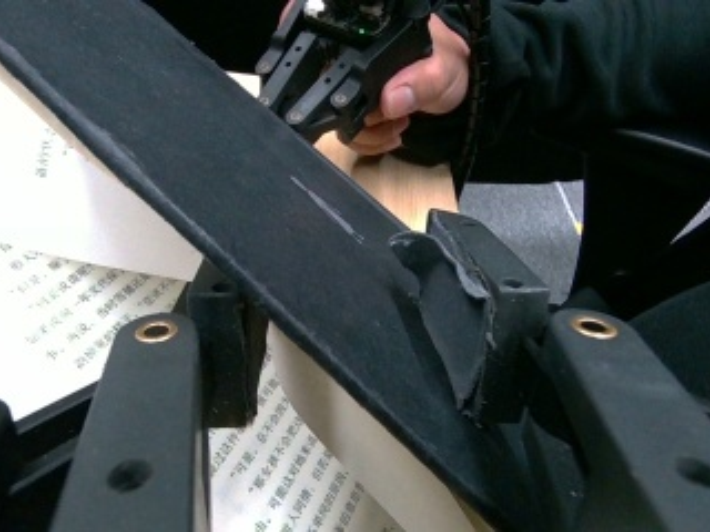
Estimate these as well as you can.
Of pixel (535, 205) and pixel (52, 428), the one farther from the camera is pixel (535, 205).
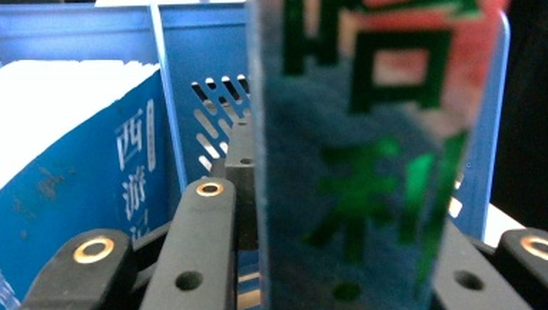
Of pixel (100, 116) and the dark book @ (362, 156), the one farther from the camera is pixel (100, 116).
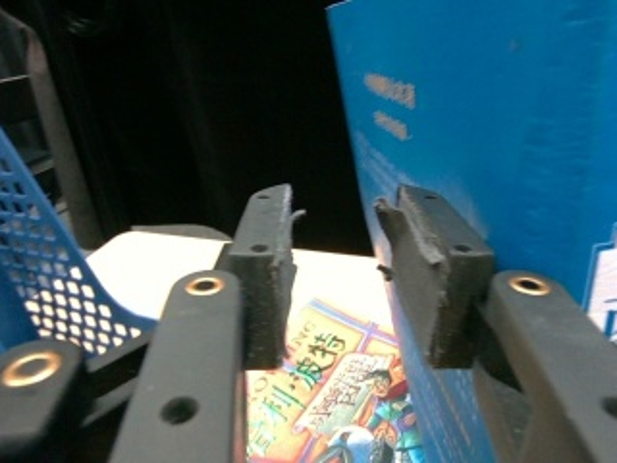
Of pixel (12, 228) and the blue cover @ (533, 145), the one farther from the camera is pixel (12, 228).
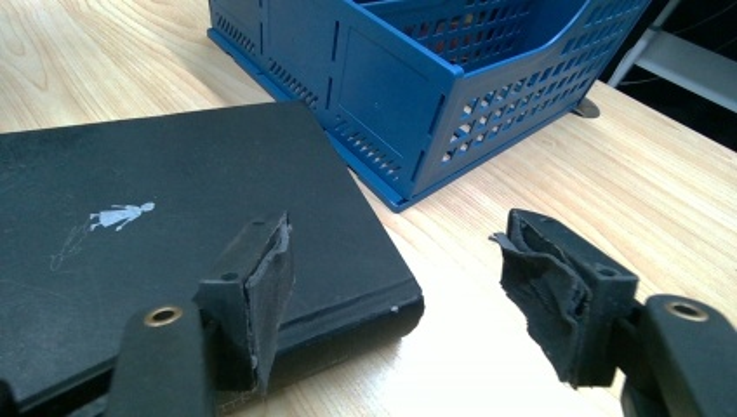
Of pixel (355, 129) and the black book @ (157, 235), the one farther from the camera is pixel (355, 129).
